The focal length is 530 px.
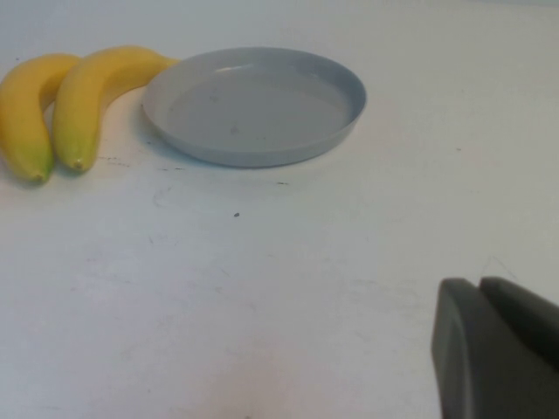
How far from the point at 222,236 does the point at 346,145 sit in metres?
0.144

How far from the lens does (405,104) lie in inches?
19.05

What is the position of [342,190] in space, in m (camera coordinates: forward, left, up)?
(0.385, -0.047, 0.022)

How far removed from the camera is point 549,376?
8.0 centimetres

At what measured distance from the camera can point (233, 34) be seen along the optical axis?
60.3cm

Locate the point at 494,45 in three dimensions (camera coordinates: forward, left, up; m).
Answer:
(0.584, -0.237, 0.192)

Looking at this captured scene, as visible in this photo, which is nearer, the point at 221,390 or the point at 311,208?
the point at 221,390

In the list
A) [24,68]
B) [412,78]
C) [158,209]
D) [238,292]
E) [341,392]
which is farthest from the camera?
[412,78]

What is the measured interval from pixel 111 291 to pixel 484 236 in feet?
0.775

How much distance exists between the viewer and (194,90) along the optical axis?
0.483m

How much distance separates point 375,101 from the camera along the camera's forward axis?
486 millimetres

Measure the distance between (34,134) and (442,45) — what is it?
0.429 metres

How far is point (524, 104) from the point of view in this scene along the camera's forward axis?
484 millimetres

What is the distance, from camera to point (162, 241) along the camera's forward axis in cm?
34.2

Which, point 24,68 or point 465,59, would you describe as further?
point 465,59

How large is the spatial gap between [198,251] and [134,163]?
114 mm

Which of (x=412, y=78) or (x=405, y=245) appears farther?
(x=412, y=78)

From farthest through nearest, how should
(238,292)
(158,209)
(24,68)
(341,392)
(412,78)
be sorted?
(412,78) > (24,68) > (158,209) > (238,292) > (341,392)

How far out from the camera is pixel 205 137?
429mm

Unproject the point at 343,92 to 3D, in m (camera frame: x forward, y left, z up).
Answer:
(0.479, -0.059, 0.116)

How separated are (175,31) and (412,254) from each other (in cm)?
41.4

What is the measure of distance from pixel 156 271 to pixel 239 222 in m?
0.066

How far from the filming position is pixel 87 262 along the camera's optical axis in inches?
12.89
